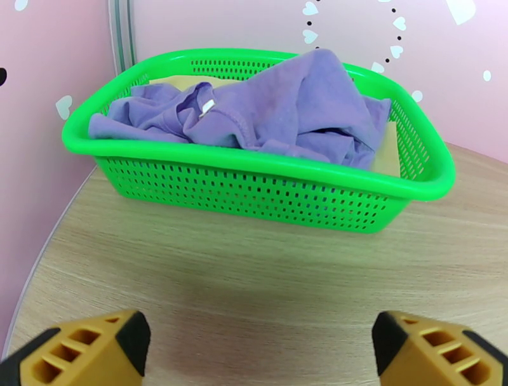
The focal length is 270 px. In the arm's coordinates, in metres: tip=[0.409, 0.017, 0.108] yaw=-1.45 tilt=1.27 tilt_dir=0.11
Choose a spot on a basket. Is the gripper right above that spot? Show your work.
Basket: at (237, 181)
Where the gripper would land: (254, 367)
Error right in the image: about -0.017 m
Error up in the image: about 0.119 m
Image right, in the arm's axes = (cos(yaw), sin(yaw)) = (cos(-1.45), sin(-1.45)) = (0.121, -0.993)
Image up, in the arm's axes = (-sin(yaw), cos(yaw)) = (0.993, 0.121)
Move = error right * image right + error up * image up = -0.017 * (0.121, -0.993) + 0.119 * (0.993, 0.121) = (0.116, 0.031) m
New position = tip + move = (0.409, 0.017) + (0.116, 0.031) = (0.525, 0.048) m
Length of the move = sqrt(0.116^2 + 0.031^2) = 0.120 m
Lined up (within 0.02 m)? 0.120 >= 0.02, so no
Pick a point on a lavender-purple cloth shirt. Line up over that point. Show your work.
Lavender-purple cloth shirt: at (302, 109)
Where the gripper would land: (254, 367)
Error right in the image: about 0.033 m
Error up in the image: about 0.166 m
Image right, in the arm's axes = (cos(yaw), sin(yaw)) = (cos(-1.45), sin(-1.45)) = (0.121, -0.993)
Image up, in the arm's axes = (-sin(yaw), cos(yaw)) = (0.993, 0.121)
Move = error right * image right + error up * image up = 0.033 * (0.121, -0.993) + 0.166 * (0.993, 0.121) = (0.169, -0.013) m
New position = tip + move = (0.409, 0.017) + (0.169, -0.013) = (0.578, 0.004) m
Length of the move = sqrt(0.169^2 + (-0.013)^2) = 0.169 m
Lined up before the move (within 0.02 m)? 0.169 >= 0.02, so no
